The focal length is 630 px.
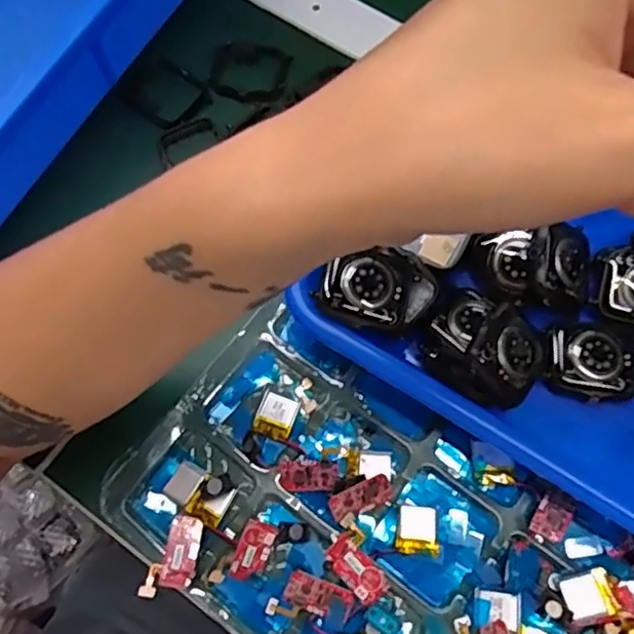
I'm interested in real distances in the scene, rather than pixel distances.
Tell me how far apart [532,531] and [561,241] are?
0.434 feet

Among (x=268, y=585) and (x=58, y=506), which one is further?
(x=58, y=506)

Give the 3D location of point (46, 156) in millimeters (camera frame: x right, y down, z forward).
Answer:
(-147, -87, 340)

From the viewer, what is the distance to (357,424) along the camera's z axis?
0.305 meters

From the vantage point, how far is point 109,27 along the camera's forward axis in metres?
0.324

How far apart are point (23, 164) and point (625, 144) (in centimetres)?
29.9

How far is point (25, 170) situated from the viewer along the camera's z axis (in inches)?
12.94

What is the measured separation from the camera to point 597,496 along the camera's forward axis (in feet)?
0.938

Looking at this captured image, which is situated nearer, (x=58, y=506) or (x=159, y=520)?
(x=159, y=520)

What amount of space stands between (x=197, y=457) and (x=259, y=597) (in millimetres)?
70

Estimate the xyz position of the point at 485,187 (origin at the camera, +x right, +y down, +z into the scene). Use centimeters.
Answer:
(3.3, -2.5, 12.1)

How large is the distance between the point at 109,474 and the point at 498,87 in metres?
0.249

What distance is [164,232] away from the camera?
15.3 centimetres

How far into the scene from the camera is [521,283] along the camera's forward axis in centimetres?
30.0

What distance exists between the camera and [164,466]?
11.58 inches

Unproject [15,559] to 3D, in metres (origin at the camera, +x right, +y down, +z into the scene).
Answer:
(-0.374, 0.301, 0.777)

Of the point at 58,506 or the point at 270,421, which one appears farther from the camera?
the point at 58,506

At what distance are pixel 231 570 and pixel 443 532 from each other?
9.7cm

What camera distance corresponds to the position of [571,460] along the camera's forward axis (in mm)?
290

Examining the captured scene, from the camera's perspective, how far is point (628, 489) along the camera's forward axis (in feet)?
0.931

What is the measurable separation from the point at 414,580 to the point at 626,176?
217 mm
